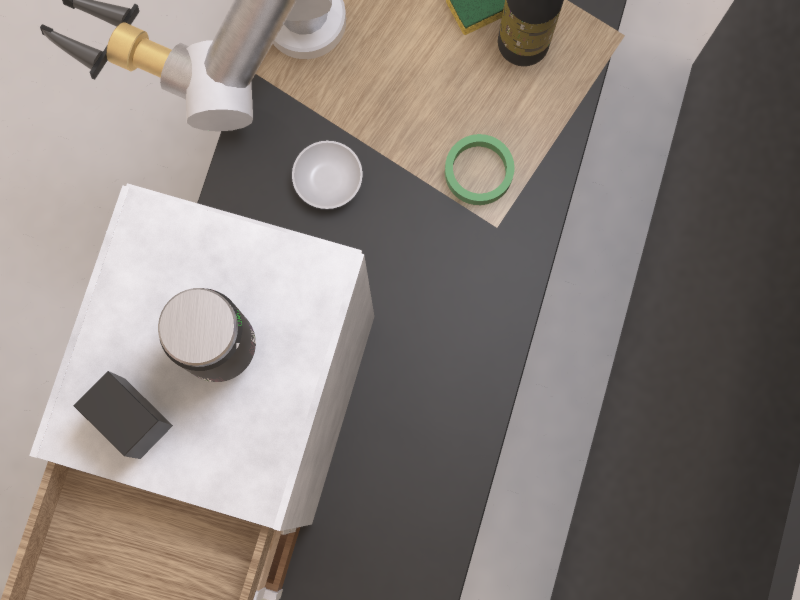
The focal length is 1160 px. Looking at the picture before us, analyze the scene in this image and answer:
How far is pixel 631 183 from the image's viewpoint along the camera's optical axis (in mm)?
2459

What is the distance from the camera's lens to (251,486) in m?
1.181

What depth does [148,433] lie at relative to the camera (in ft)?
3.697

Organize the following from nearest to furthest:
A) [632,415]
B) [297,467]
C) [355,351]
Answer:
[297,467] < [355,351] < [632,415]

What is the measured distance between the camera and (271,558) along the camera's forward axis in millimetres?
1304

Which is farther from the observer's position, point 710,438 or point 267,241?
point 710,438

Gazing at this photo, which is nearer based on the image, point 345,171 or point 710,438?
point 710,438

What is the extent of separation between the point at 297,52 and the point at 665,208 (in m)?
0.932

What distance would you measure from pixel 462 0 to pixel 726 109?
1.751 feet

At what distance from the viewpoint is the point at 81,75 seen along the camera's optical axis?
8.222 feet

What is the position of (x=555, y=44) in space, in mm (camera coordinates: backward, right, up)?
(-1692, 226, 372)

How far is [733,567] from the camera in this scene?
3.770 feet

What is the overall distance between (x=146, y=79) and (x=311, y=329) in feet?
4.800

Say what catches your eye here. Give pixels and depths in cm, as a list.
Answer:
- box (123, 415): 112.2 cm
- bowl (327, 174): 165.6 cm

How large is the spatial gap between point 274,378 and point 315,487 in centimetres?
30.0

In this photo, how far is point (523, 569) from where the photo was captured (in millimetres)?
2321

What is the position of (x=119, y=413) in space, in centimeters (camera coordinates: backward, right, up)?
(-112.3, -27.1, -11.0)

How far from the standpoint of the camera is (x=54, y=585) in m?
1.240
